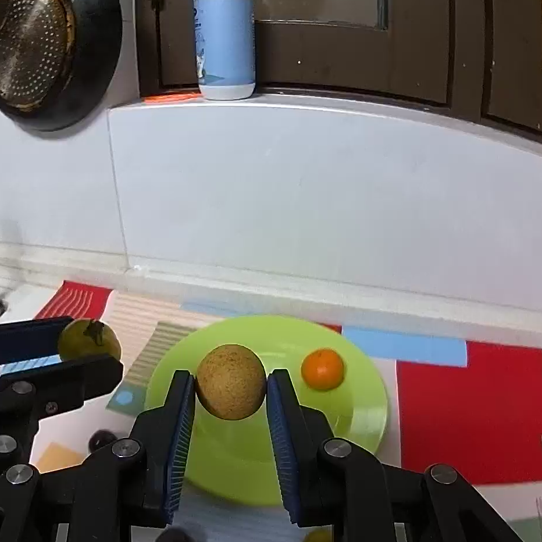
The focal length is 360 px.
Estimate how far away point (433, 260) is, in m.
0.34
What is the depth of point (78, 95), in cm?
31.2
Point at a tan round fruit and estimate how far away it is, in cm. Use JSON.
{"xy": [230, 376], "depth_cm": 10.9}
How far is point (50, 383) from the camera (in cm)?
10.9
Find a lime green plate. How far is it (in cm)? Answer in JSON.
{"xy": [230, 463], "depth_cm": 25.8}
